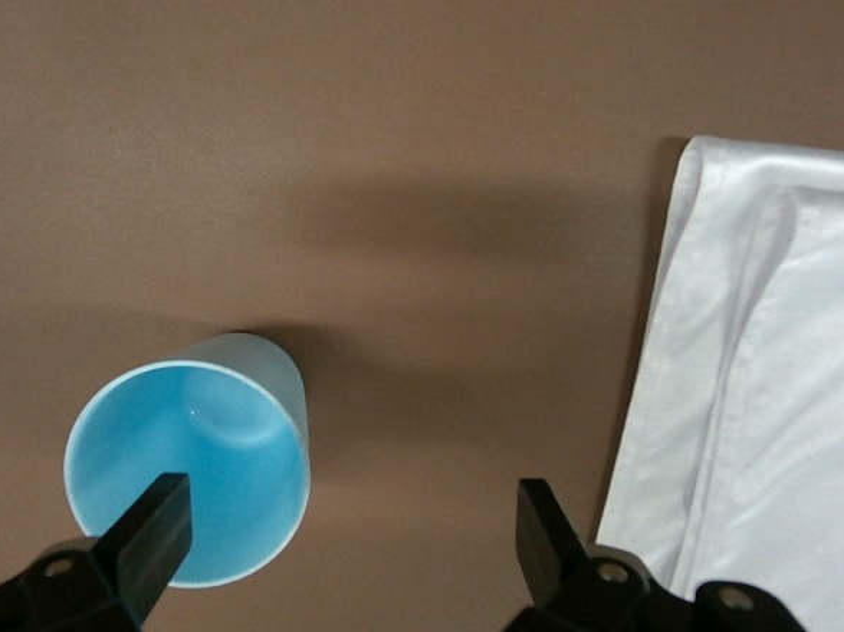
In a selfie-style mirrored version of this photo, is the cloth located at [728, 484] on the left side?

Yes

If someone blew on the blue cup from the side facing away from the middle of the photo, which way would it drift in the image, left or right?

Right

